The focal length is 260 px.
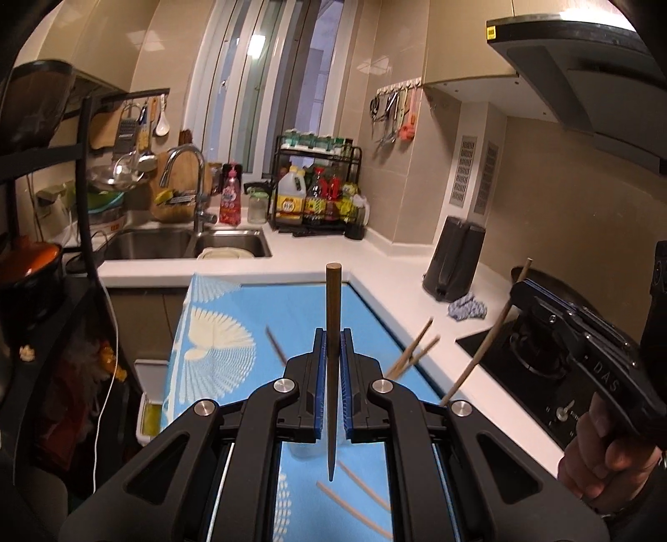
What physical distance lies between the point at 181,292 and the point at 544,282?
106.2cm

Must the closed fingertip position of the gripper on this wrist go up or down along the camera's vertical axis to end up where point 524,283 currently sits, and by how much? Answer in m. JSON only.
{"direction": "up", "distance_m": 0.026}

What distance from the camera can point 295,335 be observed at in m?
0.56

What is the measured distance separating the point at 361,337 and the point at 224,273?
1.348 feet

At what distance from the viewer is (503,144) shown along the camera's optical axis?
2.600 ft

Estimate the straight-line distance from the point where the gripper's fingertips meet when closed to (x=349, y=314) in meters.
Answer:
0.55

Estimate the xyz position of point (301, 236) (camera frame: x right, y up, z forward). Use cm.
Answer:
(-13.7, 14.8, 107.3)

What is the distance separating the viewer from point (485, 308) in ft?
2.13

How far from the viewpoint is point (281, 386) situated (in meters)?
0.08

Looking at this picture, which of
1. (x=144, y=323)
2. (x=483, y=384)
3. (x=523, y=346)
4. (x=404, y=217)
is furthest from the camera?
(x=404, y=217)

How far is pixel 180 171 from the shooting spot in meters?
0.92

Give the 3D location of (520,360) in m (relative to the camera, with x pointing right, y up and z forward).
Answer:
(0.457, -0.219, 0.478)

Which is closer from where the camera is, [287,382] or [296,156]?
[287,382]

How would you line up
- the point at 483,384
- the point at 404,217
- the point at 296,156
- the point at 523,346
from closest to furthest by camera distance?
the point at 483,384 → the point at 523,346 → the point at 404,217 → the point at 296,156

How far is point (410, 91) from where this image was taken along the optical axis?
778 millimetres

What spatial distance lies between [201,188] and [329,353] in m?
1.05

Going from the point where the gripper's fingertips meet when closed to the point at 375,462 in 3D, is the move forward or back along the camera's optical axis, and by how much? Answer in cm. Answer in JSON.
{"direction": "forward", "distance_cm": 17.9}

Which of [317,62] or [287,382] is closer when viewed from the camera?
[287,382]

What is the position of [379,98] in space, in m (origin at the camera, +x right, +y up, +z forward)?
(0.211, 0.800, 0.981)

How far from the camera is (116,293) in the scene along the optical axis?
561 millimetres

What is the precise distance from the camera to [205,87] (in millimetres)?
916

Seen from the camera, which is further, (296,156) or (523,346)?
(296,156)

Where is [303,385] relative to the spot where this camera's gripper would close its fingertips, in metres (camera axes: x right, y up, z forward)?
(-0.010, -0.006, -0.045)

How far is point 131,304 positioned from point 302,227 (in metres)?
0.77

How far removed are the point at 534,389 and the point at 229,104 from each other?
1573 millimetres

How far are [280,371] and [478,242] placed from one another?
2.032 ft

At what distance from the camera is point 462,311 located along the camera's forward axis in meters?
0.65
